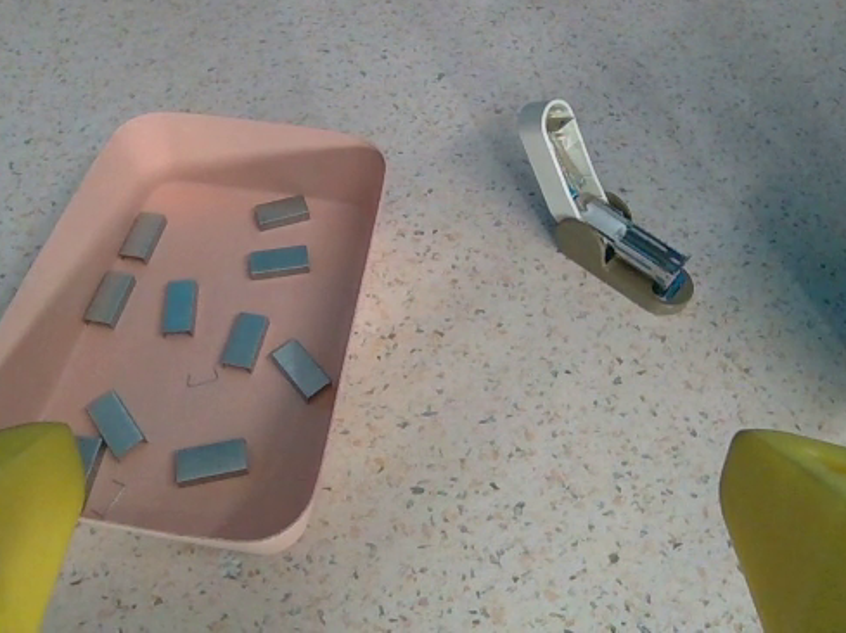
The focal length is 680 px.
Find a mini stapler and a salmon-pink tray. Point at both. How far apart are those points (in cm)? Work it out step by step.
Mini stapler: pixel (597, 227), depth ≈ 30.8 cm
Salmon-pink tray: pixel (367, 175), depth ≈ 31.9 cm
Offset in the image plane ≈ 10.8 cm
Depth offset = 31.9 - 30.8 = 1.1 cm
Total distance = √(offset in the image plane² + depth offset²) = √(10.8² + 1.1²) = 10.9 cm
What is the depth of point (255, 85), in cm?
40.1
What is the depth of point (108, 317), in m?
0.294
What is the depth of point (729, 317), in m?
0.306
